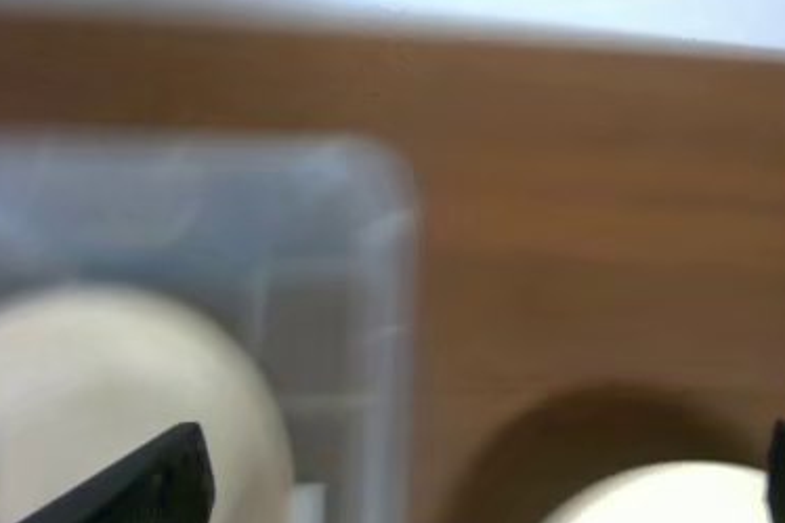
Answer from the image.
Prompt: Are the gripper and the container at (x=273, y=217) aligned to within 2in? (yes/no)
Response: no

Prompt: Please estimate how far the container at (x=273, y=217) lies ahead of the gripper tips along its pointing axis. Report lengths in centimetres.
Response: About 19.4cm, forward only.

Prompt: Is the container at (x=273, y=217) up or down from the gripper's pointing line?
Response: Move the gripper down.

